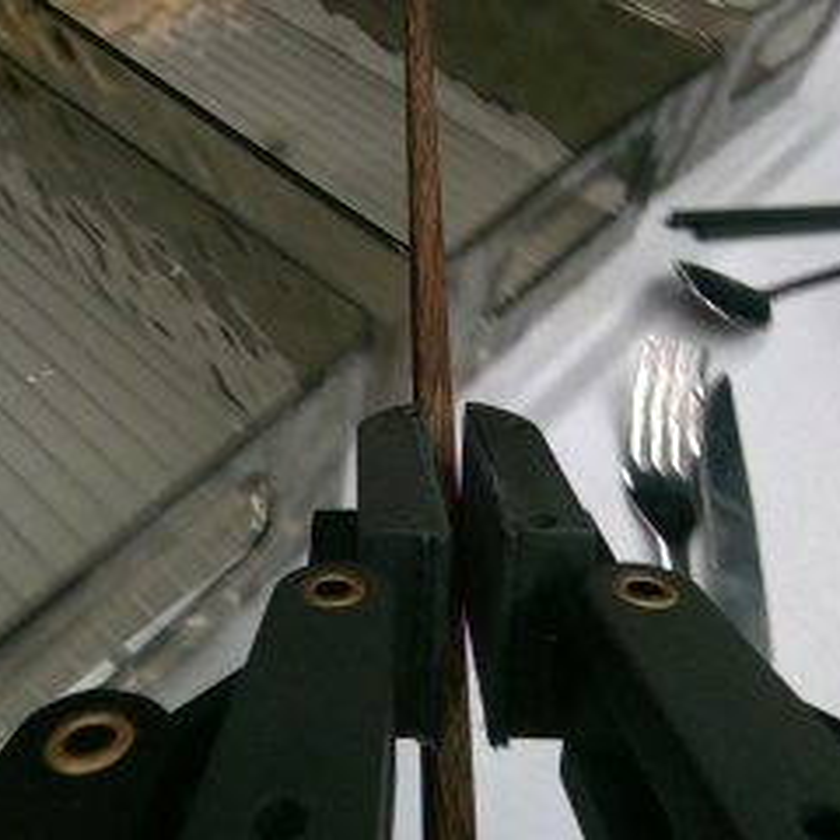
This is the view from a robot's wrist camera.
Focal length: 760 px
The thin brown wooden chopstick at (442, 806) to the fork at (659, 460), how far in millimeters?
178 millimeters.
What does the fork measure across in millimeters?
23 millimeters.
